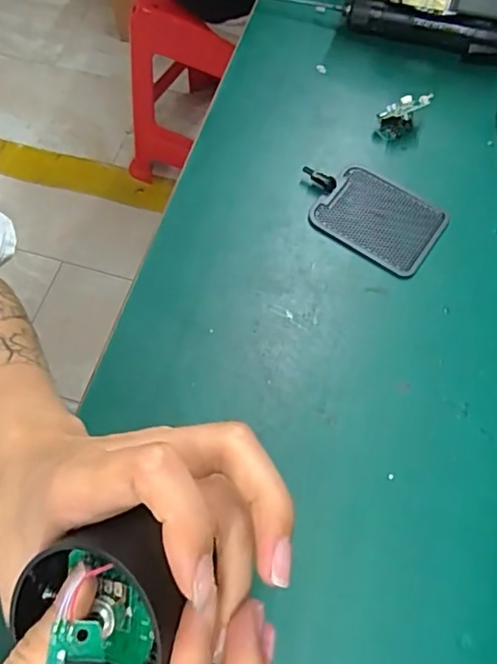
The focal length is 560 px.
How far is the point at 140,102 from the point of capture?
1214 millimetres

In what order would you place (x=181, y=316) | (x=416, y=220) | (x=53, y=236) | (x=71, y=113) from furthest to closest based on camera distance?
1. (x=71, y=113)
2. (x=53, y=236)
3. (x=416, y=220)
4. (x=181, y=316)

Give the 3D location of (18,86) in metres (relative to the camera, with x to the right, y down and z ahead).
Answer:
(-0.695, -0.740, 1.598)

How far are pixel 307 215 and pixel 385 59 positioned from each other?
0.714ft

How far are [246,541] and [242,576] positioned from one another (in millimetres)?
11

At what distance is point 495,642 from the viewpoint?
36.2 cm

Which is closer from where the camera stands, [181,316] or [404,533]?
[404,533]

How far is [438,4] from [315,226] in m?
0.250

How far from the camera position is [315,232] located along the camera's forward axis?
1.533 feet

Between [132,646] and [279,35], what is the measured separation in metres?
0.564

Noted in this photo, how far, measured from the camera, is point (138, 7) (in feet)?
3.336

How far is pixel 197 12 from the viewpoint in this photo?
99.0cm

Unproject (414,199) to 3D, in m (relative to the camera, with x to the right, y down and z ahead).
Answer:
(0.142, -0.114, 0.481)

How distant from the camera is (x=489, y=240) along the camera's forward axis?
1.568 ft

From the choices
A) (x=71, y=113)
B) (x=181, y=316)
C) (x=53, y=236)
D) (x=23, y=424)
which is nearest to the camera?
(x=23, y=424)

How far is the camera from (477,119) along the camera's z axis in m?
0.526

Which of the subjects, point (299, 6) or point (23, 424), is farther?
point (299, 6)

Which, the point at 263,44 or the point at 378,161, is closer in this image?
the point at 378,161

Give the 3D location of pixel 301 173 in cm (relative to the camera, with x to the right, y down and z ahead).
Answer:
(4.7, -14.1, 49.0)

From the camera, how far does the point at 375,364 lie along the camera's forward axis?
422 mm

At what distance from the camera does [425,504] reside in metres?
0.391

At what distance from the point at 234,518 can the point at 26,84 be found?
1.729 meters

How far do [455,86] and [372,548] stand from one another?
0.433m
